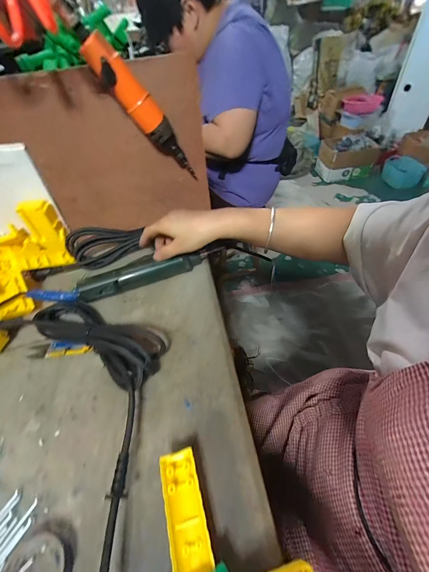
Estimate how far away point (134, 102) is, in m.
0.36
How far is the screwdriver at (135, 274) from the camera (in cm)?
42.3
